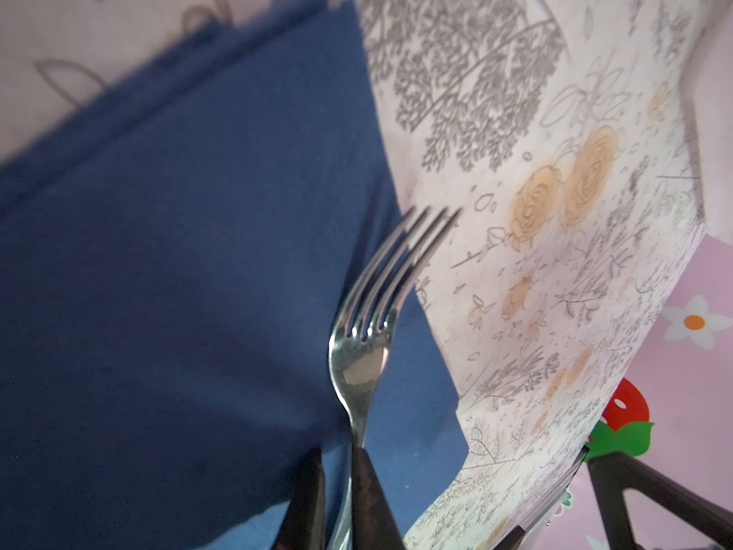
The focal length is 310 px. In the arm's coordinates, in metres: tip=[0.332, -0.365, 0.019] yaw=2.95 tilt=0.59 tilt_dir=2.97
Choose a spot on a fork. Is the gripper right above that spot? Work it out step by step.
Fork: pixel (365, 325)
Going straight down, the gripper lands at: (329, 456)
Gap right in the image ≈ 0.011 m
Gap up in the image ≈ 0.043 m
Image right, in the arm's axes = (cos(yaw), sin(yaw)) = (cos(2.95), sin(2.95)) = (-0.982, 0.190)
Image up, in the arm's axes = (-sin(yaw), cos(yaw)) = (-0.190, -0.982)
Move = gap right × image right + gap up × image up = 0.011 × (-0.982, 0.190) + 0.043 × (-0.190, -0.982) = (-0.019, -0.040) m
New position = tip + move = (0.332, -0.365) + (-0.019, -0.040) = (0.313, -0.405) m
Distance to move = √((-0.019)² + (-0.040)²) = 0.044 m
Lined up (within 0.02 m)? 0.044 ≥ 0.02, so no
